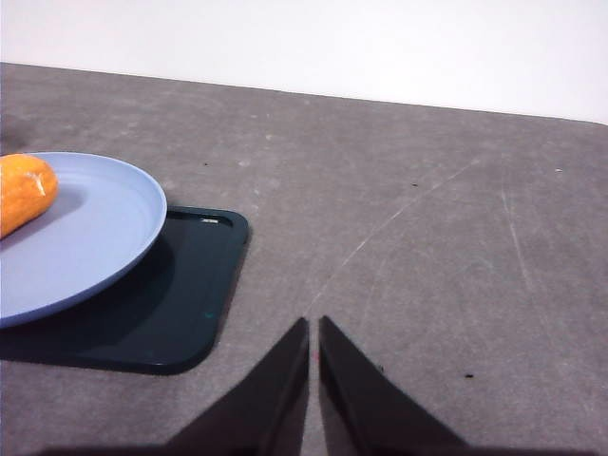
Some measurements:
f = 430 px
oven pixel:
No oven in view.
